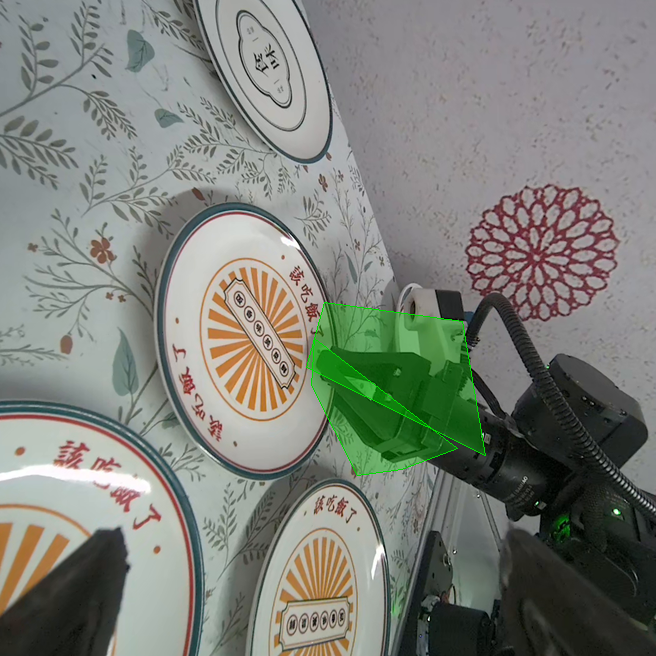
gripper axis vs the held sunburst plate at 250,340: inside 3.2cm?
no
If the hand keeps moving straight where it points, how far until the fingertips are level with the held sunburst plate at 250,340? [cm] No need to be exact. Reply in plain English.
Close to 20cm.
